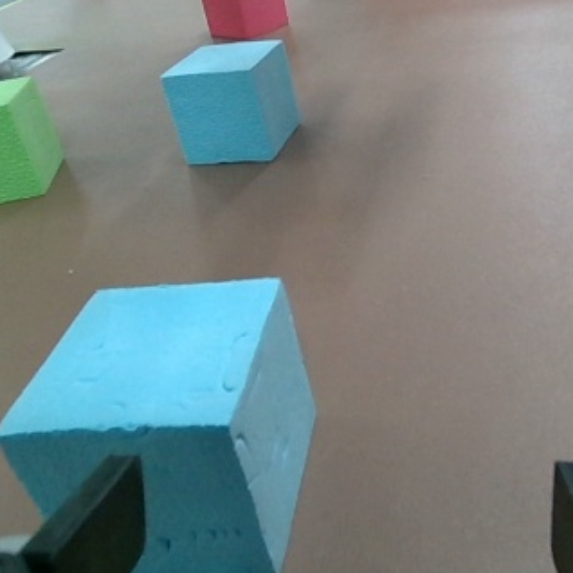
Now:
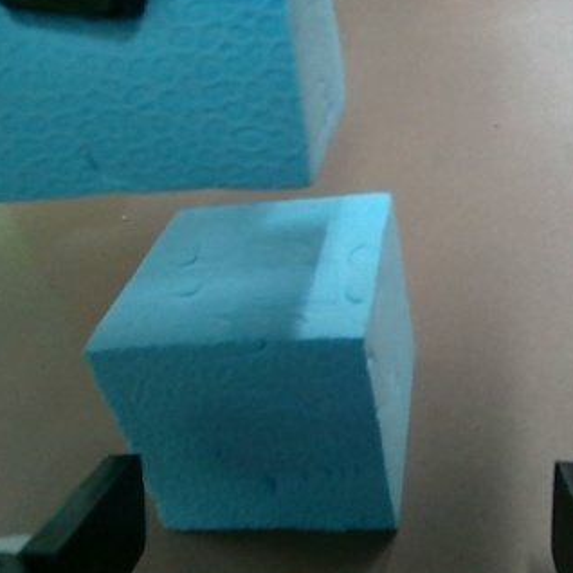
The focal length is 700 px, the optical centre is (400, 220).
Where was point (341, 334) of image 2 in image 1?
[211, 421]
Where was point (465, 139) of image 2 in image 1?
[394, 192]
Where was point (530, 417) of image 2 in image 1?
[409, 473]
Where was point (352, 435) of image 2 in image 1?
[229, 502]
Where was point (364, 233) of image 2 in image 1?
[250, 320]
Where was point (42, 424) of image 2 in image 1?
out of view
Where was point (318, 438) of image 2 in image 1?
[201, 505]
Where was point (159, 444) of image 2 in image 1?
hidden
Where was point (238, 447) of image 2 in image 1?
hidden
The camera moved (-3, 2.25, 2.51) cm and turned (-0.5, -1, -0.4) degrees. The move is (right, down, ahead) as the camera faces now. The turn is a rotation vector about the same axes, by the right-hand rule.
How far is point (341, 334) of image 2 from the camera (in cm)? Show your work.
In image 1: (211, 421)
Lens distortion: small
Corrected for the turn = (211, 421) rotated by (0.5, 1, 0.4) degrees = (223, 412)
Disparity in x = 223 - 341 = -118 px
Pixels from centre = 223 - 400 = -177 px
Depth = (focal length · move right - pixels from centre · move ahead) / disparity = (700 · (-3) - (-177) · 2.51) / (-118) = (-2100 - (-444.27)) / (-118) = -1655.73 / (-118) = 14.0 cm
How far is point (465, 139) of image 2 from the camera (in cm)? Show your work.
In image 1: (394, 192)
Lens distortion: small
Corrected for the turn = (394, 192) rotated by (0.5, 1, 0.4) degrees = (406, 186)
Disparity in x = 406 - 465 = -59 px
Pixels from centre = 406 - 400 = 6 px
Depth = (focal length · move right - pixels from centre · move ahead) / disparity = (700 · (-3) - 6 · 2.51) / (-59) = (-2100 - 15.06) / (-59) = -2115.06 / (-59) = 35.8 cm
